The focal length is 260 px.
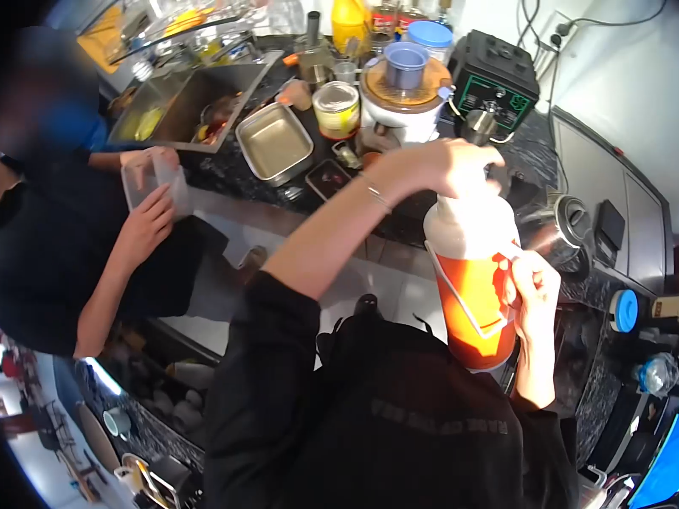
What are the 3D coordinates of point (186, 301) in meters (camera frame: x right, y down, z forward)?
(-0.434, 0.127, 0.633)

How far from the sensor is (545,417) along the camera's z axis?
217 millimetres

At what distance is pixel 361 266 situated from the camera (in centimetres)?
143.1

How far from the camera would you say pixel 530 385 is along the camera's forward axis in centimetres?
24.8

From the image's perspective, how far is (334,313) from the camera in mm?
1355

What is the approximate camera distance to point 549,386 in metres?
0.237

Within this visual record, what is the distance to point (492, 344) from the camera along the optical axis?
36.2 cm

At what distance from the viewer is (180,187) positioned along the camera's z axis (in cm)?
51.9

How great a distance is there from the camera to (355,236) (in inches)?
9.49

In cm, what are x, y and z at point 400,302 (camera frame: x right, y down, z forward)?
(32.7, 26.4, 137.5)

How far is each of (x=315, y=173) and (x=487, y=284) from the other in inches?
17.24

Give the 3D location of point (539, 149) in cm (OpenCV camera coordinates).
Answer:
(57.6, -31.9, 55.1)

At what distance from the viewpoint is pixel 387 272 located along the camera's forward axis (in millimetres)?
1387
